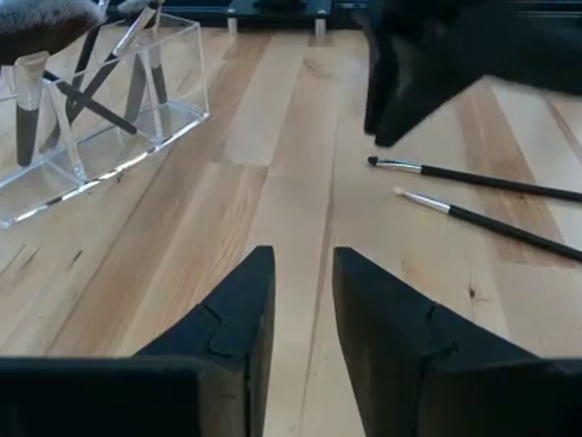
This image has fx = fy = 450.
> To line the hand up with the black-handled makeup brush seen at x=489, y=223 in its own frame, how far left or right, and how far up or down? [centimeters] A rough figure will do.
Right 12 cm; down 5 cm
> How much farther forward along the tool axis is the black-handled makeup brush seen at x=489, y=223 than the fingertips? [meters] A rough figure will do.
0.15 m
